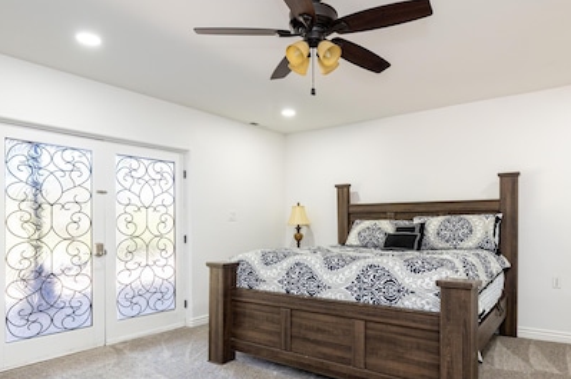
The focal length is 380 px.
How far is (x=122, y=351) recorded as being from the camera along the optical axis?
3569 mm

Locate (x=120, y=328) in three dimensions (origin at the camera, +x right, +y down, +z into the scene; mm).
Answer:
(-1647, 1420, 3893)

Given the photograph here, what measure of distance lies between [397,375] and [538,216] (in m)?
2.54

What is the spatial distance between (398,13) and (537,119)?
269 centimetres

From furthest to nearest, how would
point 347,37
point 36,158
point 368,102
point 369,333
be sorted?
point 368,102 → point 36,158 → point 347,37 → point 369,333

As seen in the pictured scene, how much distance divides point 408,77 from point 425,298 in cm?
217

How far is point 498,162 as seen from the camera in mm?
4026

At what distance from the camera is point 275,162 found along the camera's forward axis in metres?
5.75

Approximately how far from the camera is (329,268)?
8.97ft

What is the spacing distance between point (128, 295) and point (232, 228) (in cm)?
150

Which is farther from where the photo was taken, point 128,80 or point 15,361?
point 128,80

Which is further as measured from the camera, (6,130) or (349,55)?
(6,130)

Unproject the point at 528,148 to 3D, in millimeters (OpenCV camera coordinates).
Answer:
(2526, -417, 3867)

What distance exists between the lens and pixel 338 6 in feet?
8.25

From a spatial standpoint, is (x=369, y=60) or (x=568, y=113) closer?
(x=369, y=60)

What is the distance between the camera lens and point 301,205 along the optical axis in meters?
5.61

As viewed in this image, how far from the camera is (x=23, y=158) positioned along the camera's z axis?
136 inches

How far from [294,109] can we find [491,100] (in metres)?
2.19

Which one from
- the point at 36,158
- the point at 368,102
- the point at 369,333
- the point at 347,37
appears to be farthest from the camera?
the point at 368,102

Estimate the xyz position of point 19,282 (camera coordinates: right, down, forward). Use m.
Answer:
(-2.22, 0.80, 3.34)

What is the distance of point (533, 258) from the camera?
3714mm

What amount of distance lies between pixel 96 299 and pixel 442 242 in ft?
11.3

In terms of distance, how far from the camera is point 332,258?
2.83 m
